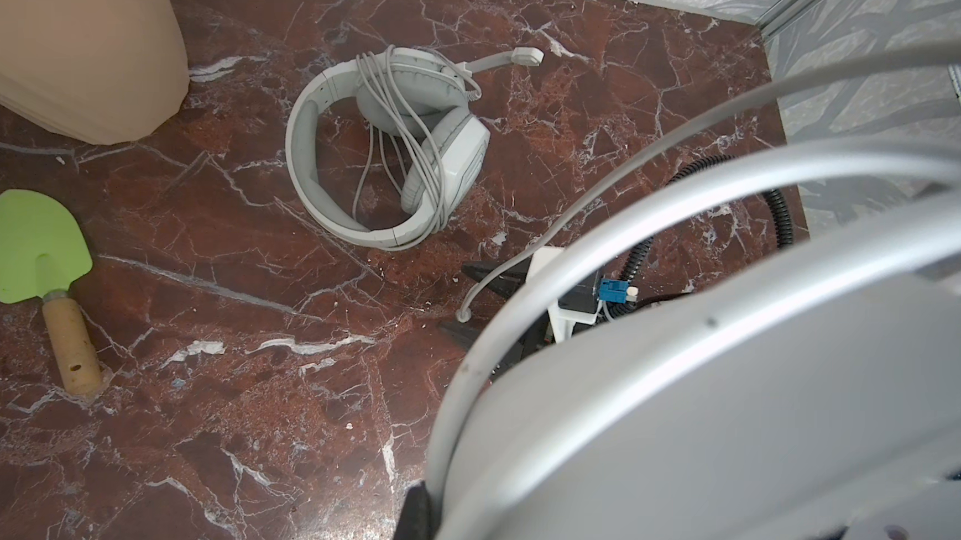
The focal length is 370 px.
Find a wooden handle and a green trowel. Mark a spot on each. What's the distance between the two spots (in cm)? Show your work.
Wooden handle: at (72, 346), depth: about 30.8 cm
Green trowel: at (31, 247), depth: about 33.2 cm
Offset across the image: about 10.0 cm
Depth offset = 33.2 - 30.8 = 2.4 cm
Distance = sqrt(offset across the image^2 + depth offset^2) = sqrt(10.0^2 + 2.4^2) = 10.3 cm
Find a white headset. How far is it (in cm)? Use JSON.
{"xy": [411, 95], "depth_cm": 36.1}
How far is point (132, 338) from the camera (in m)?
0.347
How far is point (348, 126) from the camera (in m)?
0.436
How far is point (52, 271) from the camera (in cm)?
33.2
